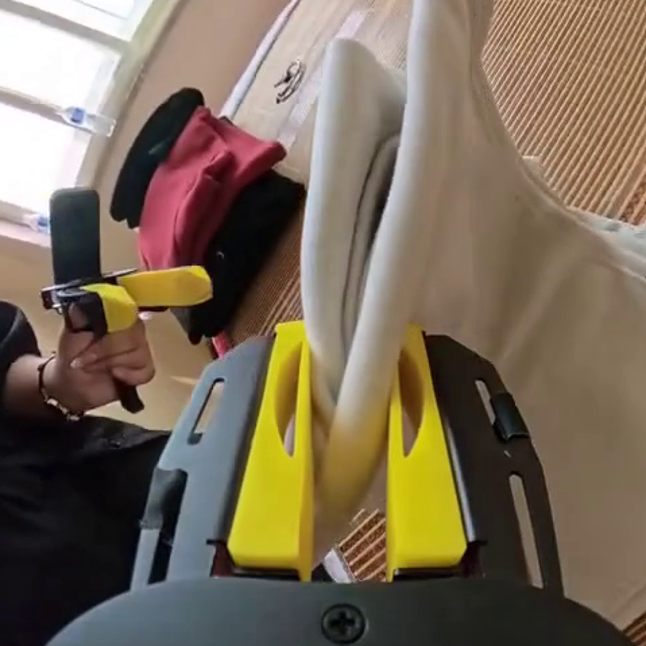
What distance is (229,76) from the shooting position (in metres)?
1.41

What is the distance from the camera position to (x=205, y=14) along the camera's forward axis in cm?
121.9

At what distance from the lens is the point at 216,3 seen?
3.948 feet

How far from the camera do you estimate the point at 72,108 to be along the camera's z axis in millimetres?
1334

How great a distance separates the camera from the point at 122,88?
1.30m

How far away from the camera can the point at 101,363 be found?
1.069 ft

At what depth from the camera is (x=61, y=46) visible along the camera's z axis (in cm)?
118.2
